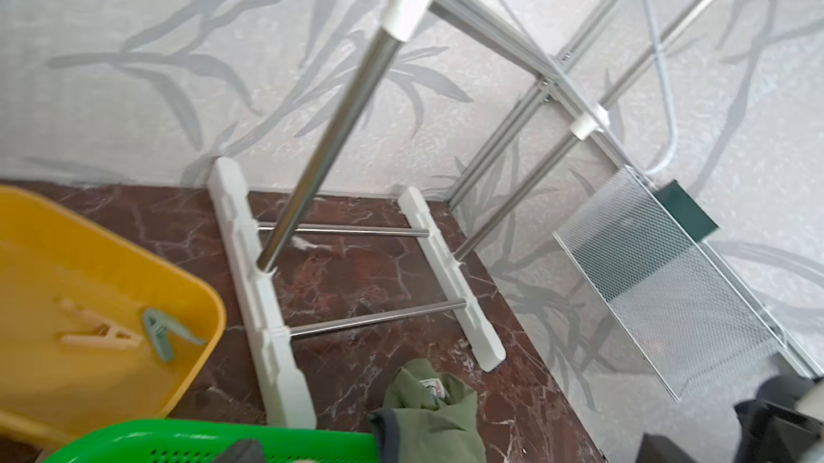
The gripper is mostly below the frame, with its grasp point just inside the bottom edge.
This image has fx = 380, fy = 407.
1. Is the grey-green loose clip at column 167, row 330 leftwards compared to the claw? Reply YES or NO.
YES
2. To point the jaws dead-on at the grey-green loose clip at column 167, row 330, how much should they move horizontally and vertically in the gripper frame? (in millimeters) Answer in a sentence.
The sideways and vertical offset from the gripper's axis to the grey-green loose clip at column 167, row 330 is 298mm left and 173mm down.
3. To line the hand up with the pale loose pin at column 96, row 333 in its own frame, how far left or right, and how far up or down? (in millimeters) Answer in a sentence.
In the tool frame, pointing the fingers straight at the pale loose pin at column 96, row 333 calls for a shift of 343mm left and 154mm down.
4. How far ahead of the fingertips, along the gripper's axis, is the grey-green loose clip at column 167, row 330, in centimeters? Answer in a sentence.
Measured along the approach axis, the fingertips are short of the grey-green loose clip at column 167, row 330 by 25.8cm.
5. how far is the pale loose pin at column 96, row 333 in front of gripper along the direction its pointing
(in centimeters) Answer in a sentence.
The along-axis distance from the fingertips to the pale loose pin at column 96, row 333 works out to 23.1cm.
